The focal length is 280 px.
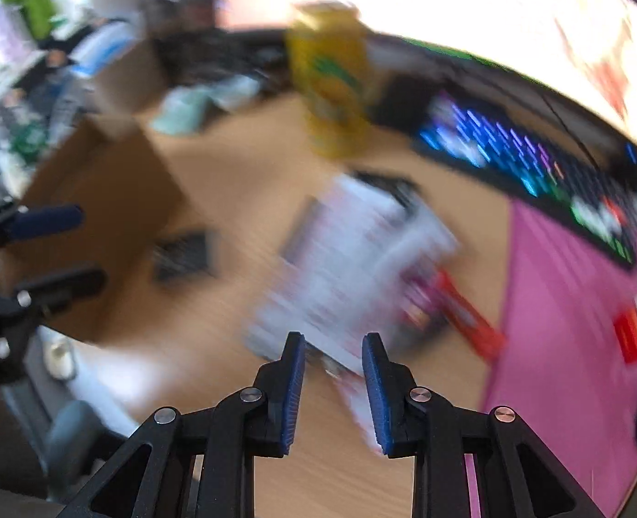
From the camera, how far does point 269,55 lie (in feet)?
1.094

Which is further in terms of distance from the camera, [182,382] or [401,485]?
[182,382]

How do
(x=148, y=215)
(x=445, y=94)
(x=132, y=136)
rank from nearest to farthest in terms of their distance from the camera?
(x=132, y=136)
(x=148, y=215)
(x=445, y=94)

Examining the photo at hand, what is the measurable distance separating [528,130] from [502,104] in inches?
3.29

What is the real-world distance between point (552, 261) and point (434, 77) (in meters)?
0.322

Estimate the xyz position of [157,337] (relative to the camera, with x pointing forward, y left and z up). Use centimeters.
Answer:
(22.2, 14.8, -7.0)

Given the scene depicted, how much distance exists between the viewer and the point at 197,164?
32.8 cm

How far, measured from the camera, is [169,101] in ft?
1.237

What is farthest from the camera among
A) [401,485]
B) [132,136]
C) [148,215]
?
[148,215]

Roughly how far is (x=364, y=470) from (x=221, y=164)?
34.2 centimetres

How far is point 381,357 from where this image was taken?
94 millimetres

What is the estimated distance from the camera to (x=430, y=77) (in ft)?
1.144

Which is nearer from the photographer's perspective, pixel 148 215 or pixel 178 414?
pixel 178 414

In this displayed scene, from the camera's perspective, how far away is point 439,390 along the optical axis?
6.74 inches

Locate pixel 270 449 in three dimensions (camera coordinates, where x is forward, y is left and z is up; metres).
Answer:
(0.063, 0.013, -0.051)

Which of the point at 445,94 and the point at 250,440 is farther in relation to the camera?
the point at 445,94

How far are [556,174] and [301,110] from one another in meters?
0.330

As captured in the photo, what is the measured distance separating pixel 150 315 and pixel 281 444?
0.748ft

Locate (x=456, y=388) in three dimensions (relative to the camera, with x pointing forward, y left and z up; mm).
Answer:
(170, -98, -91)

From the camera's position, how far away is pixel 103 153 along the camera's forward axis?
174 millimetres

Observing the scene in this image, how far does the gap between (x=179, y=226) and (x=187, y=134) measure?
0.184 m

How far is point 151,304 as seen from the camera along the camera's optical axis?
0.239m

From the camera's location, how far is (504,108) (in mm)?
288
